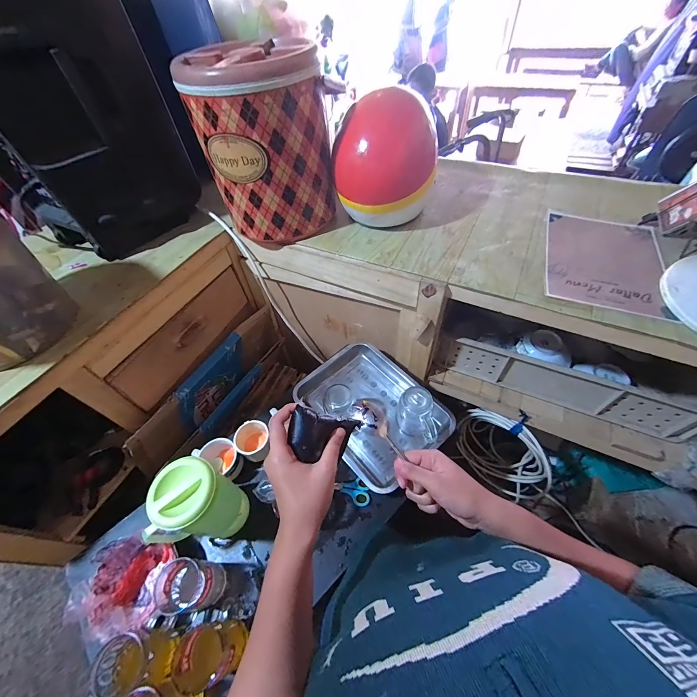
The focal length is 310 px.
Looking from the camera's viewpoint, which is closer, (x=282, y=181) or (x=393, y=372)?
(x=282, y=181)

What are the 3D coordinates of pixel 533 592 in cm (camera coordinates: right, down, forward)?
(13.8, 18.1, 22.8)

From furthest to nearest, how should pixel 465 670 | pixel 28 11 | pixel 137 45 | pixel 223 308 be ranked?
pixel 223 308 > pixel 137 45 > pixel 28 11 > pixel 465 670

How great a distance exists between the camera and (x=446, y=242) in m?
0.696

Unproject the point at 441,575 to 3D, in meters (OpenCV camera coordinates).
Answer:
(0.083, 0.204, 0.275)

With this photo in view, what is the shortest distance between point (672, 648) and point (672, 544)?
4.225ft

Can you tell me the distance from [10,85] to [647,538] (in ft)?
6.507

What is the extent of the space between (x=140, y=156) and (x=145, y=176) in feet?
0.124

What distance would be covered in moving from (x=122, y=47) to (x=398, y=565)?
975mm

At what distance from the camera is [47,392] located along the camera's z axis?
0.566 m

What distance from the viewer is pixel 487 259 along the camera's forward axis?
2.133ft

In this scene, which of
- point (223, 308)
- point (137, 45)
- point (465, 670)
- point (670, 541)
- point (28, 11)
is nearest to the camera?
point (465, 670)

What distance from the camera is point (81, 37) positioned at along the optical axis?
53.5cm

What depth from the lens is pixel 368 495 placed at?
0.654 metres

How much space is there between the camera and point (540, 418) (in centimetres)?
79.1

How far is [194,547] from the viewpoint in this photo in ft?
2.007

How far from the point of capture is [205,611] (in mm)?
563

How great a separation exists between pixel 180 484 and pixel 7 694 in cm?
150.3

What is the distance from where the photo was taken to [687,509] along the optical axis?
1068 millimetres

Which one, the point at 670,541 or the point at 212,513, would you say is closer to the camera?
the point at 212,513

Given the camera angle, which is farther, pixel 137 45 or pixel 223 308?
pixel 223 308

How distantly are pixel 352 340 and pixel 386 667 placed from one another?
0.781 meters

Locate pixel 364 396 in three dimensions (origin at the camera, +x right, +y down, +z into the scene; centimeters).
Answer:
(4.2, 12.6, 80.4)
